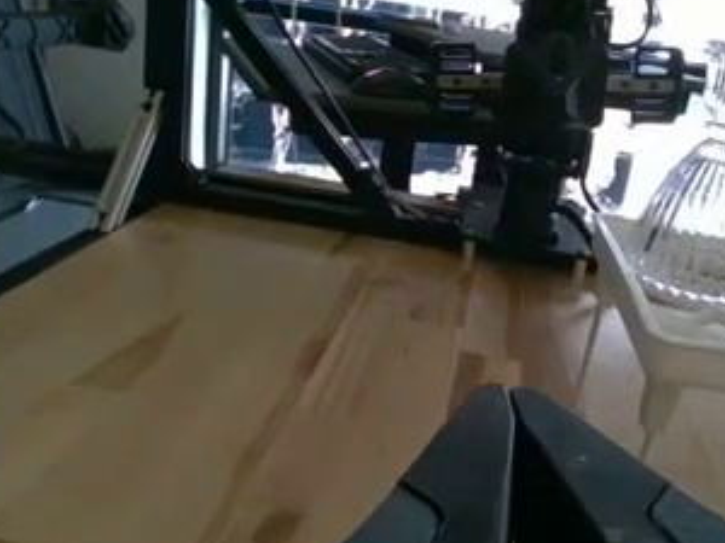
Point (182, 435) sits 42.7 cm from the camera.
Point (32, 266) sits 61.4 cm from the camera.
Point (590, 512) sits 6.7 cm from the camera.
Point (660, 63) sits 55.6 cm from the camera.
